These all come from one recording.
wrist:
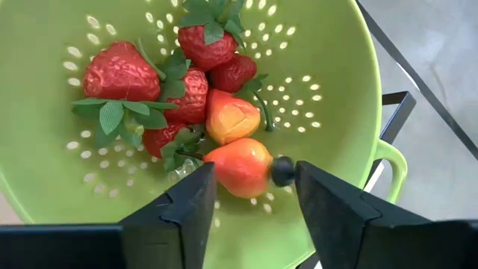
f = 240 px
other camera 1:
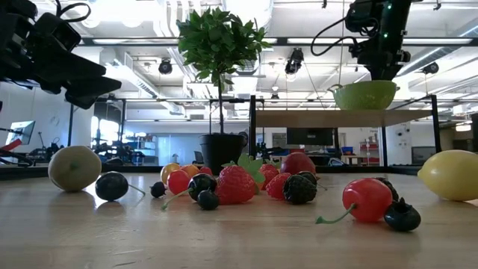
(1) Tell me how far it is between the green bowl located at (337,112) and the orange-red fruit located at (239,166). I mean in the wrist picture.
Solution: About 6.1cm
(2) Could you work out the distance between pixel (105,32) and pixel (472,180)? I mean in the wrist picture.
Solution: About 242.7cm
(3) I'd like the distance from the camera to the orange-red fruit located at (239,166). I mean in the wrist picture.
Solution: About 12.1cm
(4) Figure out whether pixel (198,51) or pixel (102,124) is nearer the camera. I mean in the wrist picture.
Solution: Pixel (102,124)
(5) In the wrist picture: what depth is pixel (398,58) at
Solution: About 156.0cm
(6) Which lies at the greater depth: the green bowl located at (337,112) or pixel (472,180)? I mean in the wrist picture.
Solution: Pixel (472,180)
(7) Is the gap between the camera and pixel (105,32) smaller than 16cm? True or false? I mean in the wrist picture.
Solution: True
